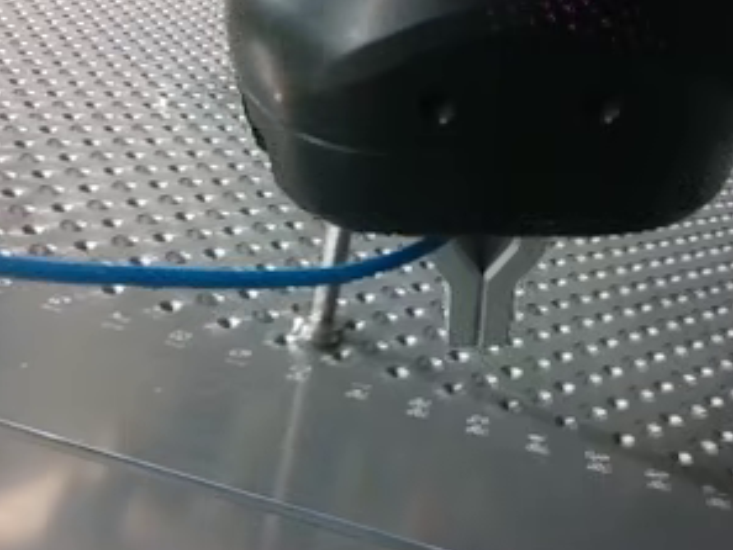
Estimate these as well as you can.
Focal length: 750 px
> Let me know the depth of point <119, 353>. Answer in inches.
9.2 in
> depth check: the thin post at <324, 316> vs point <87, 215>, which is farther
Point <87, 215>
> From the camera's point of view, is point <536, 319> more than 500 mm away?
No
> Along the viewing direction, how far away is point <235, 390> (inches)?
9.0 in
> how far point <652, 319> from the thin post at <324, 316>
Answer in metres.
0.156 m
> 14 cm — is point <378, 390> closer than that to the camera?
No
